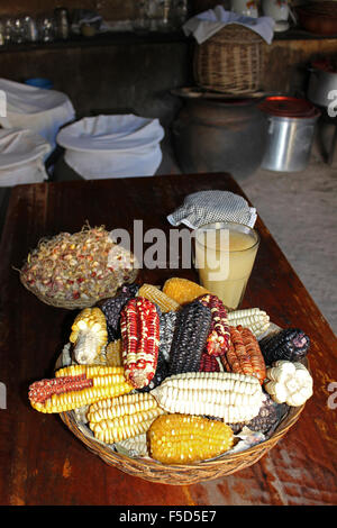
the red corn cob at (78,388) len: 130 mm
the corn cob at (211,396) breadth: 56 mm
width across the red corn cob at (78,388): 56 mm
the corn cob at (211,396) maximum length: 144 mm
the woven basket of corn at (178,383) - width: 372 mm
